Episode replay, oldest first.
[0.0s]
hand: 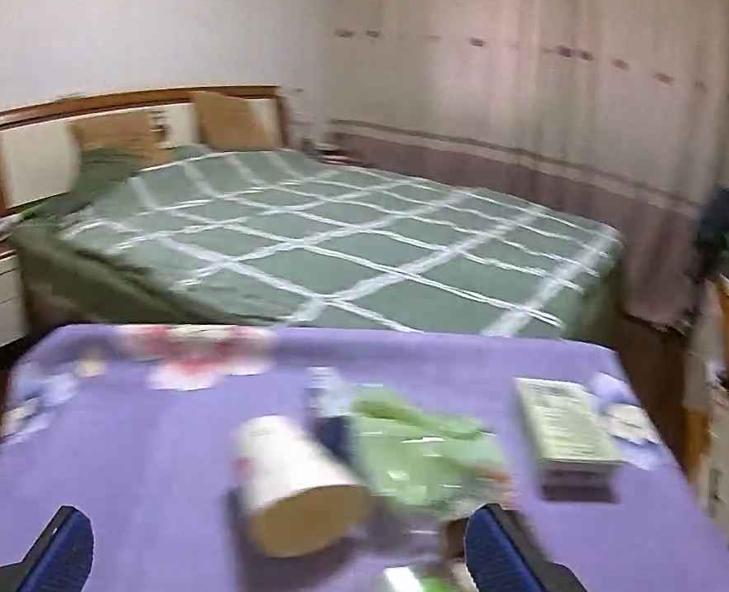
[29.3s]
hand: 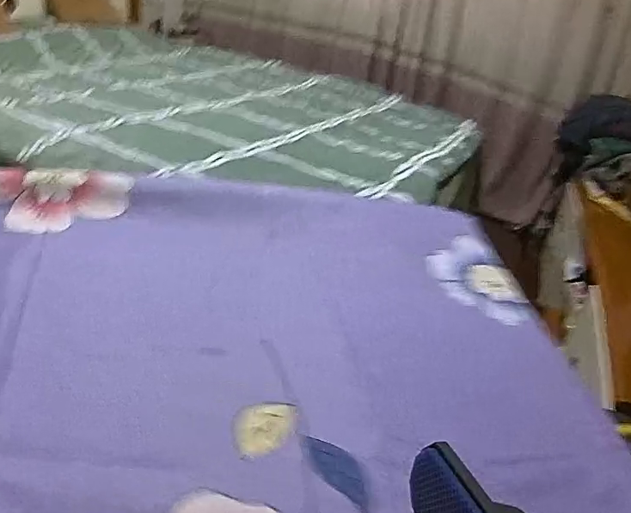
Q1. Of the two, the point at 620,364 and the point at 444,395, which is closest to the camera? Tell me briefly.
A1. The point at 444,395 is closest.

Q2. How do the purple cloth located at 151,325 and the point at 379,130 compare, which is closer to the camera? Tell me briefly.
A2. Looks like the purple cloth located at 151,325.

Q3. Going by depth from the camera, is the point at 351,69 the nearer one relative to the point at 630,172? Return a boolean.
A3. False

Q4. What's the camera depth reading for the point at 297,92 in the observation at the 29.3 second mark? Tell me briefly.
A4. Depth: 202.7 cm.

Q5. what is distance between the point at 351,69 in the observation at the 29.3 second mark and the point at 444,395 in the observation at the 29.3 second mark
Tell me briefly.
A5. Roughly 304.6 cm.

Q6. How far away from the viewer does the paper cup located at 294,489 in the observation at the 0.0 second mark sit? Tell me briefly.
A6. It's about 27.8 cm away.

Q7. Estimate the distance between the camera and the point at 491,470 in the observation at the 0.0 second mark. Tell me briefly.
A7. Looks like 38.1 cm.

